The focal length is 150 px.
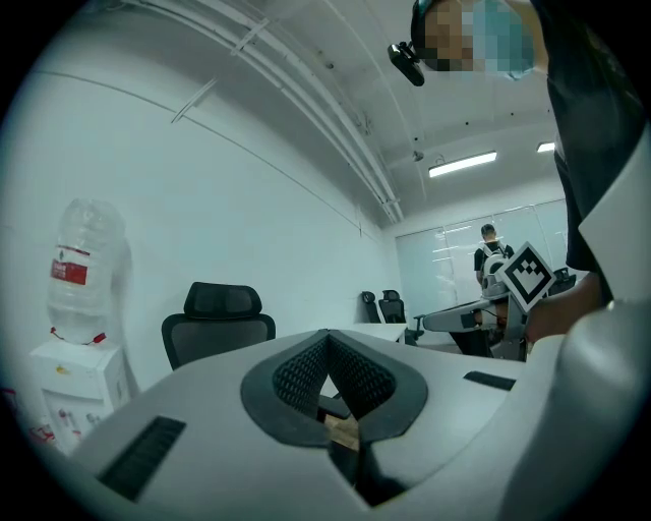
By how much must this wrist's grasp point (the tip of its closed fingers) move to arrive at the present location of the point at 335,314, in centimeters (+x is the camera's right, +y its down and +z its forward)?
(7.8, 53.4, 140.0)

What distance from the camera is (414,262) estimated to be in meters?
3.167

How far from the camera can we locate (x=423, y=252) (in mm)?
3076

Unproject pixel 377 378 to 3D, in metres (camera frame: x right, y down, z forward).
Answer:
(0.025, 0.060, 0.062)

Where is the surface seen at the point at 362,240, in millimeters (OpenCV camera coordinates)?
(586, -278, 2463)

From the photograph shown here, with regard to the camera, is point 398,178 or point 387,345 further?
point 398,178

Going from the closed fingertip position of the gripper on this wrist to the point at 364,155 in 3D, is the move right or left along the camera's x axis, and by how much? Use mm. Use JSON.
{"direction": "right", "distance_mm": 484}

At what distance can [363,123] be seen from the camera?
6.290 feet

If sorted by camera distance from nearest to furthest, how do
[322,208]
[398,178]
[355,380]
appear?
1. [355,380]
2. [322,208]
3. [398,178]

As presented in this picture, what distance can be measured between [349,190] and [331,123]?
123.9cm

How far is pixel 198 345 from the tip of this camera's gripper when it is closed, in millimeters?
723

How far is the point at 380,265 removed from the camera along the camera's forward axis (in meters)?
3.000

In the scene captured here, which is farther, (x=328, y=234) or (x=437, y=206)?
(x=437, y=206)

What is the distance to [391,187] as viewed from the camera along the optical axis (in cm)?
261.3

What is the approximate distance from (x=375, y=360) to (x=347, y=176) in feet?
9.409

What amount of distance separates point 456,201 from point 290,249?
372.9 centimetres

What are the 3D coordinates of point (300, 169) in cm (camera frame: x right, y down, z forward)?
(-27.9, -94.2, 149.3)

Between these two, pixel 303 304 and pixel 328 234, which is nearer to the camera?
pixel 303 304

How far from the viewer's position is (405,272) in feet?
10.641

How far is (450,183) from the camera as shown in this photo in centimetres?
281.1

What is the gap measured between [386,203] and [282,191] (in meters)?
2.181

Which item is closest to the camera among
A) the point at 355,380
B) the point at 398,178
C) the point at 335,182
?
the point at 355,380

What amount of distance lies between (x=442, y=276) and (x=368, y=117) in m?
3.348

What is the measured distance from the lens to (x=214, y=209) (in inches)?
29.73

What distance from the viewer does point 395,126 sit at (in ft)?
6.826

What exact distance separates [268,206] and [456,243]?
3575 millimetres

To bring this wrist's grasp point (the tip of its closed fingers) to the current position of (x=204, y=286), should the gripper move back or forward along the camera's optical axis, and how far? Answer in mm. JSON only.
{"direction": "forward", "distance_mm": 484}
